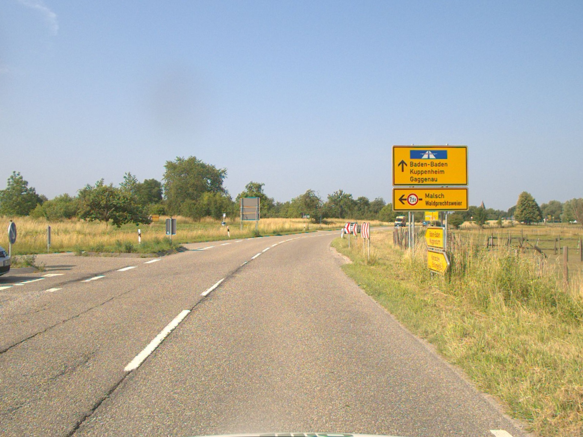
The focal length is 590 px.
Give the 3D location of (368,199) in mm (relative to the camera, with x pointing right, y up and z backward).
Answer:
(2372, 577, -18325)

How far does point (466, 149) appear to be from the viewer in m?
18.5

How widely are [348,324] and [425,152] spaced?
414 inches

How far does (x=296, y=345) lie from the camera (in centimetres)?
739

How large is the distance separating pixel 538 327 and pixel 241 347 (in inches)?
188

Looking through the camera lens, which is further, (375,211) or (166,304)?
(375,211)

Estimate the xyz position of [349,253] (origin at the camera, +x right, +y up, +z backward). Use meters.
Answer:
(2.75, -1.57, -27.94)

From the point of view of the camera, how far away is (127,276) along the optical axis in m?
16.3

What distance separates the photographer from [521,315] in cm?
1020

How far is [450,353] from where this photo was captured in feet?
22.9

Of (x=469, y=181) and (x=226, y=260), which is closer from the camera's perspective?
(x=469, y=181)

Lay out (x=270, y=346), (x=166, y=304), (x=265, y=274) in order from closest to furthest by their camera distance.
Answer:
(x=270, y=346) < (x=166, y=304) < (x=265, y=274)

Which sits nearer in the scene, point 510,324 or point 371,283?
point 510,324

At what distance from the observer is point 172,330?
8246 mm

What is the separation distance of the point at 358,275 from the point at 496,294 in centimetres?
590

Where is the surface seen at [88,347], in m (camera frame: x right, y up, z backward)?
(-2.49, -1.51, -7.17)

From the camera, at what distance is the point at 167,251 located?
25774 millimetres

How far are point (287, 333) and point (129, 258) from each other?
16516 millimetres

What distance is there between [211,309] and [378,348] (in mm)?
3902

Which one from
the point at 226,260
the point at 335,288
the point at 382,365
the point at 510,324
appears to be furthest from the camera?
the point at 226,260

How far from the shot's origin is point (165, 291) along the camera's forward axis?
12899 mm

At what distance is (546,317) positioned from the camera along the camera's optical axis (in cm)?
1068

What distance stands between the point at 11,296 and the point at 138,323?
14.9ft
